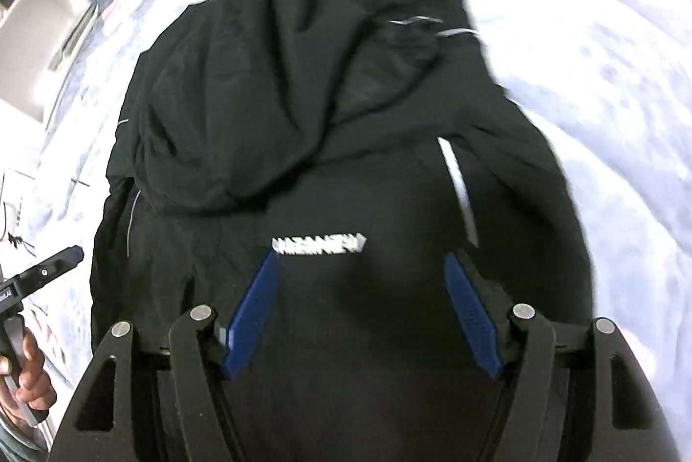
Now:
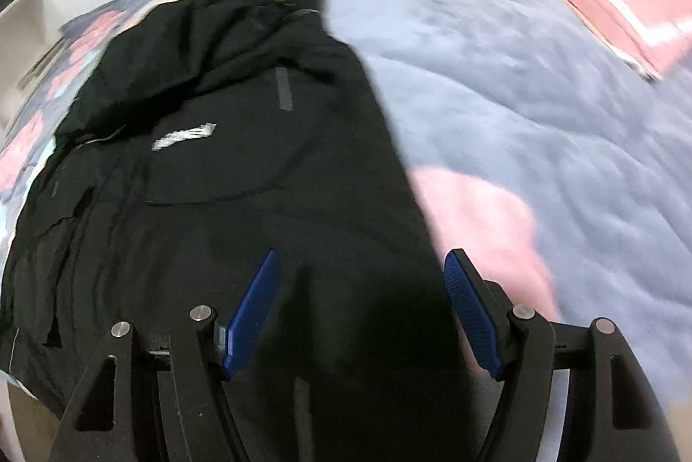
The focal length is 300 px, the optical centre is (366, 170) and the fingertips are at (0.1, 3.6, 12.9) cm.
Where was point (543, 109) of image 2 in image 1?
out of view
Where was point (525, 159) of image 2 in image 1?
[668, 314]
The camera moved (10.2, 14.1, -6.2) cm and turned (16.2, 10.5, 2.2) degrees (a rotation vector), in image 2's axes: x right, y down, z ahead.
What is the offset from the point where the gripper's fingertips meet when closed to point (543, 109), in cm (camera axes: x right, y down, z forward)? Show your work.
Same point in image 1: out of view, so can't triangulate
Depth by eye: about 21.7 cm
Right of the camera: about 14.9 cm
Down from the camera: about -5.2 cm
Offset = (right, down, depth) - fingertips = (14.9, -5.2, 21.7) - (0.1, 3.6, 12.9) = (14.8, -8.8, 8.8) cm
Between the fingers? no
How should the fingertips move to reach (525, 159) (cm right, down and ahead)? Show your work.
Same point in image 1: (668, 314)
Lens distortion: too large to triangulate
Depth by eye: about 18.2 cm
Right of the camera: about 10.7 cm
Down from the camera: about -0.8 cm
Offset = (right, down, depth) - fingertips = (10.7, -0.8, 18.2) - (0.1, 3.6, 12.9) = (10.6, -4.4, 5.3) cm
Between the fingers? no
